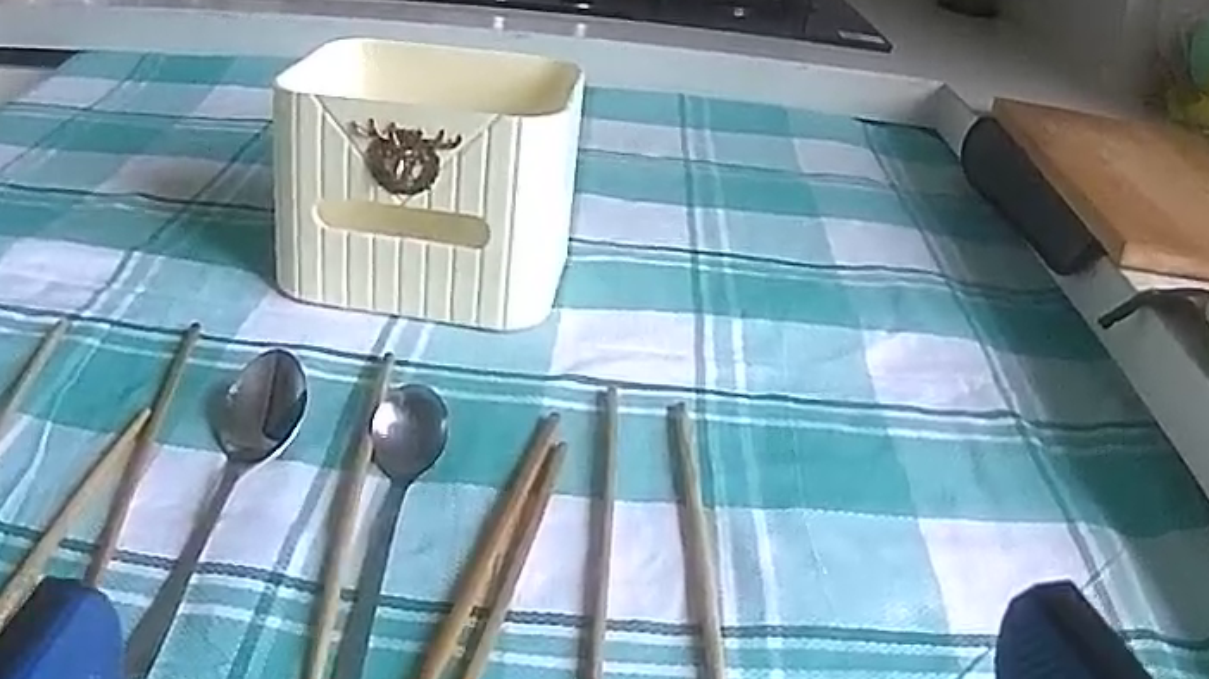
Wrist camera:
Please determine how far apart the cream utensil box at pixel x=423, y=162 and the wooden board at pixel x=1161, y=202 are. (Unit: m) 0.507m
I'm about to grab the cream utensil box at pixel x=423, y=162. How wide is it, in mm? 163mm
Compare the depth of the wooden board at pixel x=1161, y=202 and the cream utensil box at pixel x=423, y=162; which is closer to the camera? the cream utensil box
